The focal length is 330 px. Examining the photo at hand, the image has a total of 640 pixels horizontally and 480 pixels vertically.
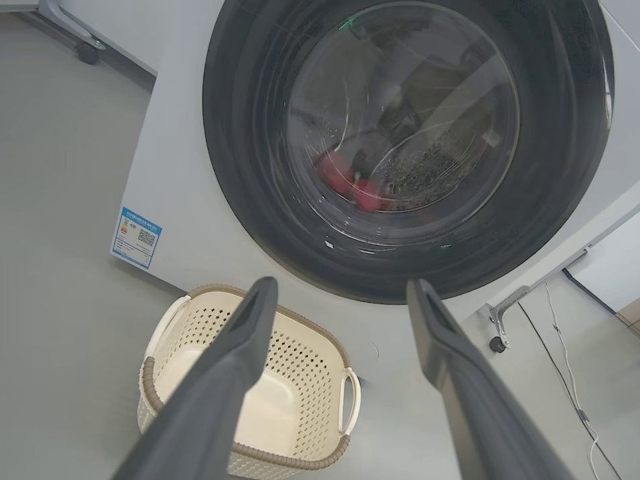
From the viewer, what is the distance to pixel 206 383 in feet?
0.221

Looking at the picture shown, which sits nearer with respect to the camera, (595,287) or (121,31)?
(121,31)

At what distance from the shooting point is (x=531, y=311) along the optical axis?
1.627 meters

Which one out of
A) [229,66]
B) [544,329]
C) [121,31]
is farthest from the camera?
[544,329]

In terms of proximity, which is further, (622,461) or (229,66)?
(622,461)

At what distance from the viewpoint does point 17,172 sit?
619 millimetres

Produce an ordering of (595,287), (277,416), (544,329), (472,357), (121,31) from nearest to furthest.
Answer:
(472,357)
(277,416)
(121,31)
(544,329)
(595,287)

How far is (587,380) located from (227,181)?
1.865m

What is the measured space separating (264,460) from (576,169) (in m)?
0.491

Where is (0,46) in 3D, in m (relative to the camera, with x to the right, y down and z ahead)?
(-0.807, -0.491, 0.851)

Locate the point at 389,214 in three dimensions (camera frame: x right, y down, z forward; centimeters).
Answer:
(11.1, -4.0, 51.6)

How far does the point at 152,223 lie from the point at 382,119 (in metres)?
0.381

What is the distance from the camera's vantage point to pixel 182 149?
1.479 feet

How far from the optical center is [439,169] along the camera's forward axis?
46.8 centimetres

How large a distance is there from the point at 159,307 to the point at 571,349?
1955 millimetres

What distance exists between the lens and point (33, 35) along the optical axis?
0.964m

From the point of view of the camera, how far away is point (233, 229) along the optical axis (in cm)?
50.4

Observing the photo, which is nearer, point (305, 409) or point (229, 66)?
point (229, 66)

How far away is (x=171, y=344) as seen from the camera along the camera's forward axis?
18.08 inches

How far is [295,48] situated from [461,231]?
31.4cm

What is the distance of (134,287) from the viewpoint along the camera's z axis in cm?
57.9

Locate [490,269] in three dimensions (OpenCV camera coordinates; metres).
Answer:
(0.238, 0.042, 0.432)

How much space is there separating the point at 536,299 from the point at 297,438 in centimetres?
187.4
